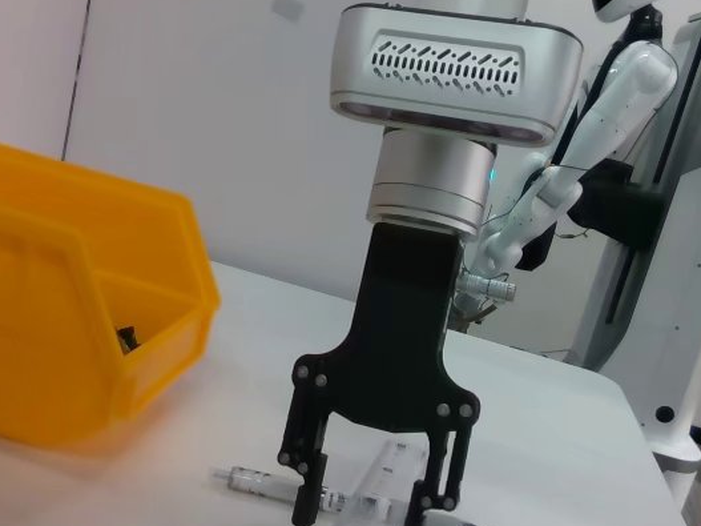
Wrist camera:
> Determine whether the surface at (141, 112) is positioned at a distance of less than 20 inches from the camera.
no
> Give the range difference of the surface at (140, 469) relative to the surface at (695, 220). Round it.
-57 inches
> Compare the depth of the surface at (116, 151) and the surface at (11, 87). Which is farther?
the surface at (116, 151)
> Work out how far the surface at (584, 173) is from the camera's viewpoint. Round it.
72 inches
